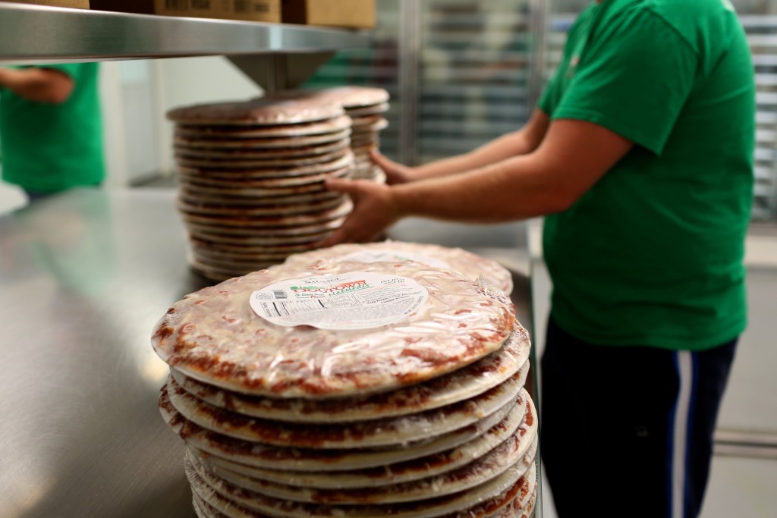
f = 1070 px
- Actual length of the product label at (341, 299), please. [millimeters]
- 145 millimeters
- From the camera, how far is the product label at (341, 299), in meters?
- 0.886 meters
